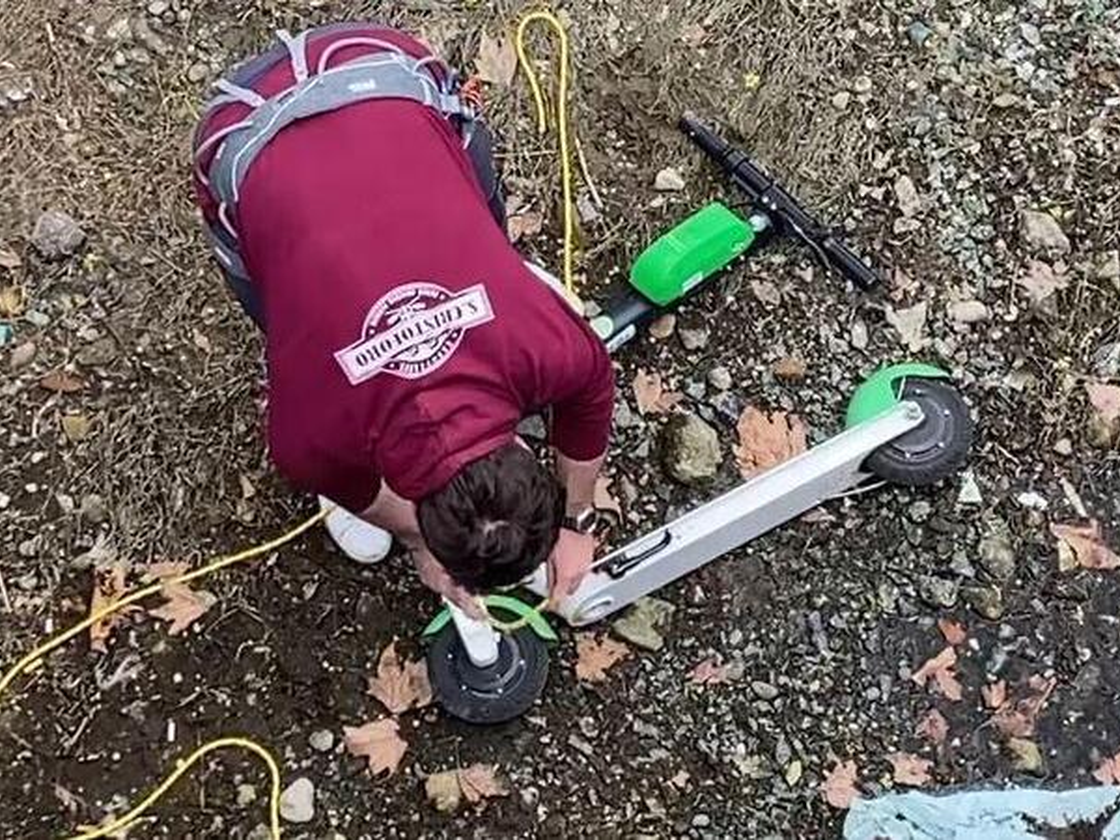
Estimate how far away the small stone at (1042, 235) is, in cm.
397.1
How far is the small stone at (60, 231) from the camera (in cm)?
387.3
